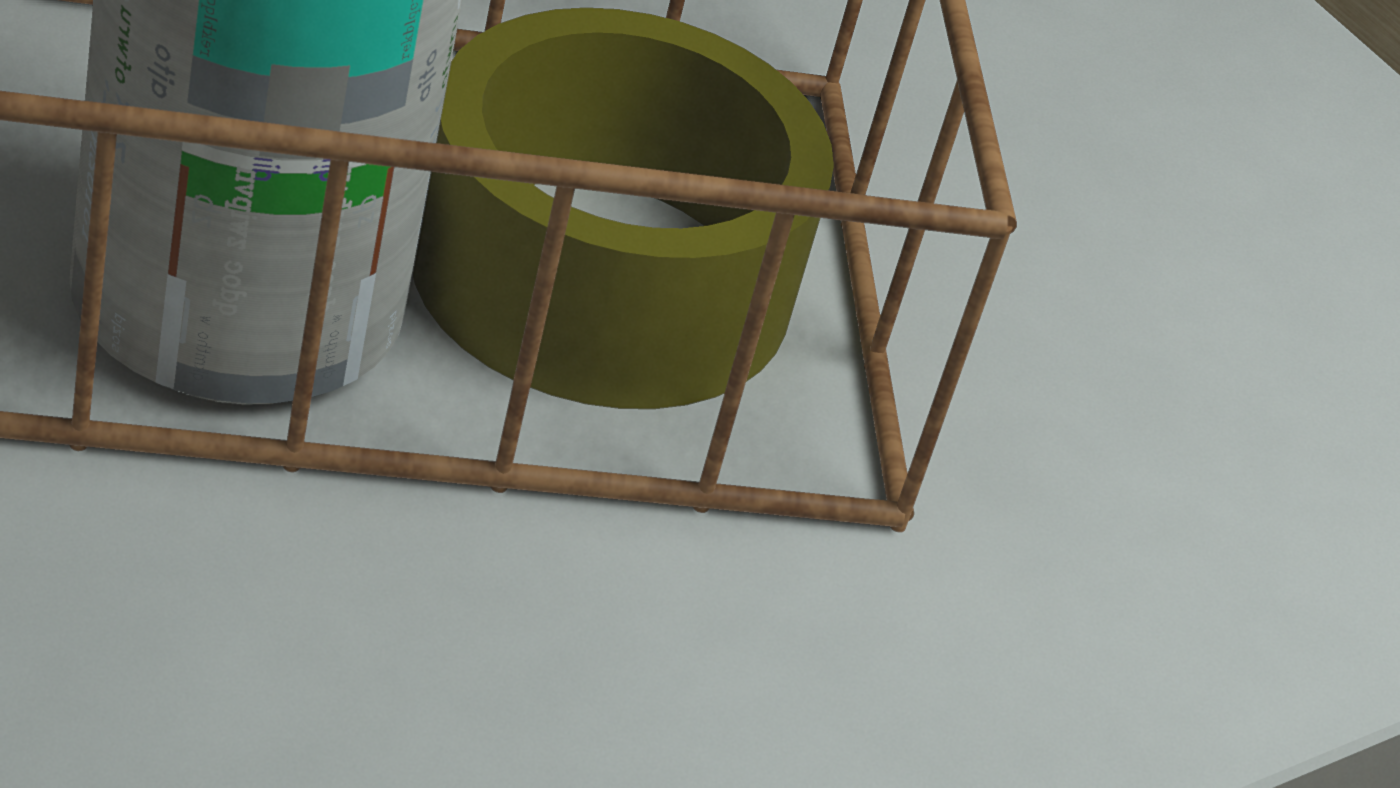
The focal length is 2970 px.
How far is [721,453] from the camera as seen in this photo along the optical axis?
679 mm

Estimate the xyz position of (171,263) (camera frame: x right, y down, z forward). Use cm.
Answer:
(-11.6, -2.9, 65.4)

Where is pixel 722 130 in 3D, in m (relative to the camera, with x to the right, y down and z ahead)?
(0.006, -0.067, 0.753)

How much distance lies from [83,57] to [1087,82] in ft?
0.937

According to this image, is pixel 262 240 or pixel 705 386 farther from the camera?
pixel 705 386

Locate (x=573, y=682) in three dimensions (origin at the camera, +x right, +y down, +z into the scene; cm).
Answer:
(-2.7, 6.3, 64.4)

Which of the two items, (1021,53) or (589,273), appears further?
(1021,53)

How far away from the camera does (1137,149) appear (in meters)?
0.838

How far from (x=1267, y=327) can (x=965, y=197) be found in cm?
8.8

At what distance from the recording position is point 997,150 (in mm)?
657

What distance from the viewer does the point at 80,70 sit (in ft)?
2.514

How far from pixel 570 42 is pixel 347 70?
128 millimetres

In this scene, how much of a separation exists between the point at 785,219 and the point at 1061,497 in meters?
0.128

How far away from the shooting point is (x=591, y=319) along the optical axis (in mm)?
694

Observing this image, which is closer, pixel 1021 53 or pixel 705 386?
pixel 705 386

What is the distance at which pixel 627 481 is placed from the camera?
2.246ft

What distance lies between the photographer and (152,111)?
0.606m

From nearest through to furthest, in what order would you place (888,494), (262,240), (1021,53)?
(262,240) < (888,494) < (1021,53)

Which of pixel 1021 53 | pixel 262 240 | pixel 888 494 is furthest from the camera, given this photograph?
pixel 1021 53

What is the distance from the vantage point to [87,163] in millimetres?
663

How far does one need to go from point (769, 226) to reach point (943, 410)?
6.3 cm

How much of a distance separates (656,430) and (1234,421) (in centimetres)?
15.4

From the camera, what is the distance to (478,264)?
70.0 centimetres
